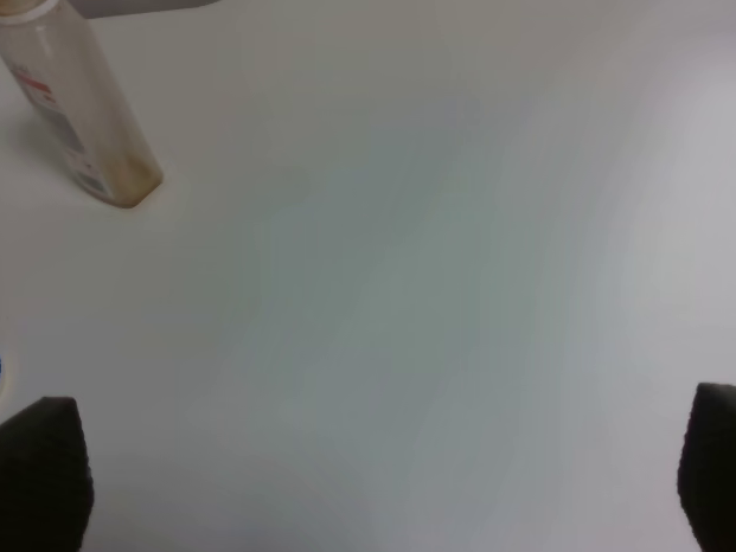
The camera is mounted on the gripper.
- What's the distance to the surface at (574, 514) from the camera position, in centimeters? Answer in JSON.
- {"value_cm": 32.7}
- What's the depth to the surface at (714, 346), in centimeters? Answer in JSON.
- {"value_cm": 37.3}
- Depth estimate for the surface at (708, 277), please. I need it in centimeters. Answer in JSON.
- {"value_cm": 39.9}
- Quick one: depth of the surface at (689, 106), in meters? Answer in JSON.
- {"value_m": 0.484}
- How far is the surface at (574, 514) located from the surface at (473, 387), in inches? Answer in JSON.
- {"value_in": 3.1}
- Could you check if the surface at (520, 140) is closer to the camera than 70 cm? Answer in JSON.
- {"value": true}
